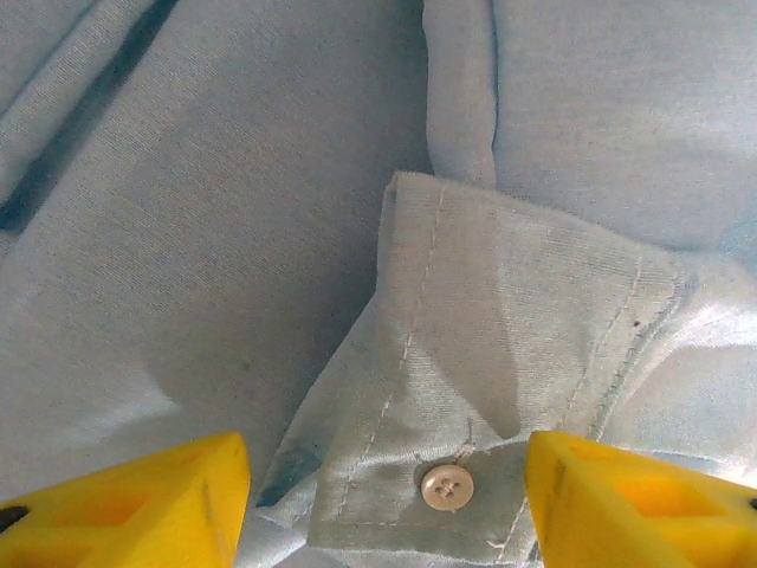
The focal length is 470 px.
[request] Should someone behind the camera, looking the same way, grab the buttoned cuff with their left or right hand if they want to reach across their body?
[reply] Left.
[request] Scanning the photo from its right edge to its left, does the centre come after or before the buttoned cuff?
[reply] After.
